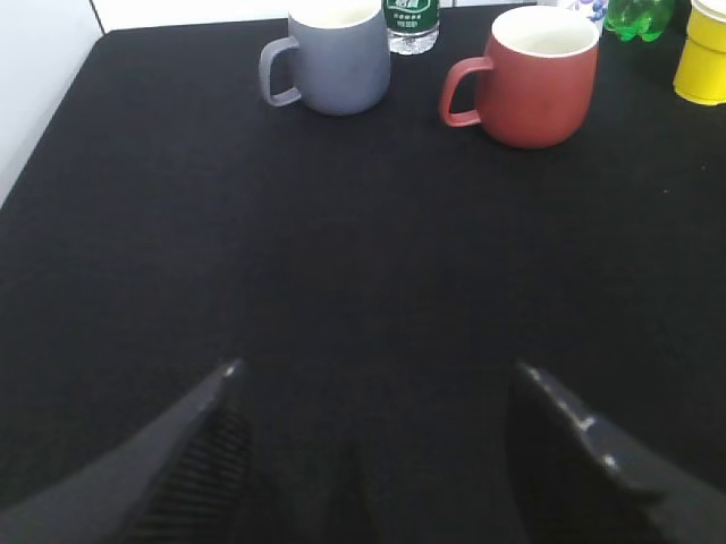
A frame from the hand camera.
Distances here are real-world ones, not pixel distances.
- How far would I have to move to get from pixel (555, 170) to pixel (65, 408) in a straight line? Use a full sentence.
- A string stretched from pixel (555, 170) to pixel (65, 408) would measure 372 mm.
- Determine whether pixel (65, 408) or pixel (681, 64) is closer to the camera. Use a full sentence.
- Checking pixel (65, 408) against pixel (681, 64), the one with less depth is pixel (65, 408).
- how far behind pixel (203, 222), depth-wise, is pixel (184, 129)? Use a full sentence.
- The difference in camera distance, pixel (184, 129) minus pixel (203, 222), is 80 mm.
- How far off is pixel (184, 129) from pixel (414, 59)? Use a full sentence.
- Measured in 3D, the distance from pixel (414, 59) to pixel (184, 129) is 235 mm.
- Length of the straight line joining pixel (681, 64) and pixel (203, 222)? Use a full sentence.
- The segment joining pixel (681, 64) and pixel (203, 222) has a length of 430 mm.
